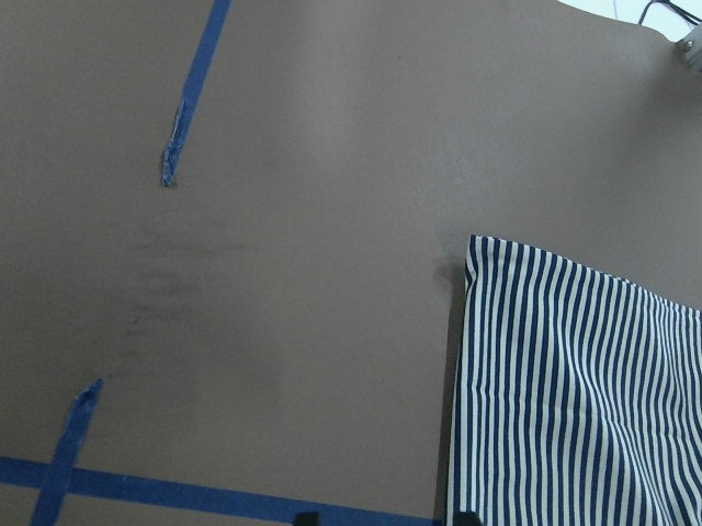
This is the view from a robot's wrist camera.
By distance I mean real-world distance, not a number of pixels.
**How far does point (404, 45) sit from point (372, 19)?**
0.029 meters.

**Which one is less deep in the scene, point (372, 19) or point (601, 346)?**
Point (601, 346).

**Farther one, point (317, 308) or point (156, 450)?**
Point (317, 308).

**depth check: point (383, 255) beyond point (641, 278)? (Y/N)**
N.

